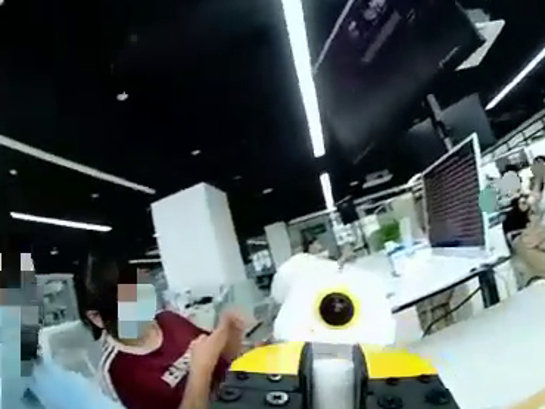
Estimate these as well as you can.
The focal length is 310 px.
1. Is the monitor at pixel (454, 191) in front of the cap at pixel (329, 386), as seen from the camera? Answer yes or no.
No
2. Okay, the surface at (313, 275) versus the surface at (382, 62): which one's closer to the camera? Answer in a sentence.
In this photo, of the surface at (313, 275) and the surface at (382, 62), the one closer to the camera is the surface at (313, 275).
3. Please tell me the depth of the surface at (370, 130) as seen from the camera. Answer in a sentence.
The image puts the surface at (370, 130) at a depth of 81.8 cm.
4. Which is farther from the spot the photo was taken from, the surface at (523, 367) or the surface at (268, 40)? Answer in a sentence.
Comparing the surface at (523, 367) with the surface at (268, 40), the object at greater depth is the surface at (268, 40).
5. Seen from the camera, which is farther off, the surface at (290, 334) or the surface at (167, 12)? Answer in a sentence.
For the surface at (290, 334) versus the surface at (167, 12), the deeper object is the surface at (167, 12).
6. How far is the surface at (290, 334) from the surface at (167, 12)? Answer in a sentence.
Between the surface at (290, 334) and the surface at (167, 12), the distance is 266.1 cm.
